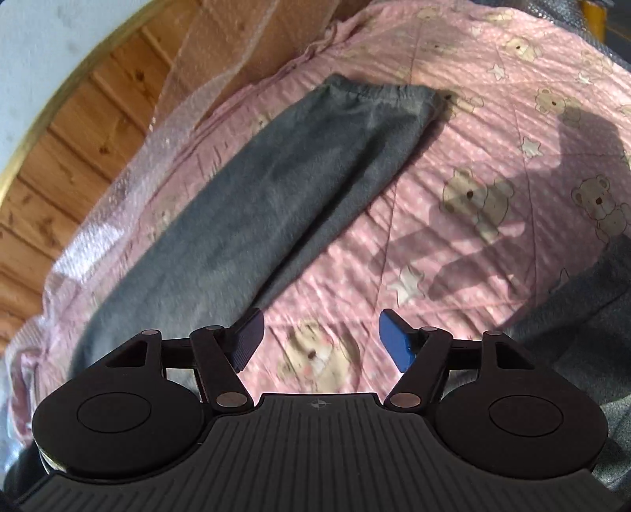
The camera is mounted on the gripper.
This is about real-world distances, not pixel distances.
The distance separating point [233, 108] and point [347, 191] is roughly 11 inches.
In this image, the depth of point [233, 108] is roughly 15 inches.
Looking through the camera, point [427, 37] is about 13 inches away.
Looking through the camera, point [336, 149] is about 10 inches away.
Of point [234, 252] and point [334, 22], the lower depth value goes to point [234, 252].
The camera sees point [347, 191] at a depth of 10 inches.
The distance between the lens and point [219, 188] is 12 inches.
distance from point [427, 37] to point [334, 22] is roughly 6 inches
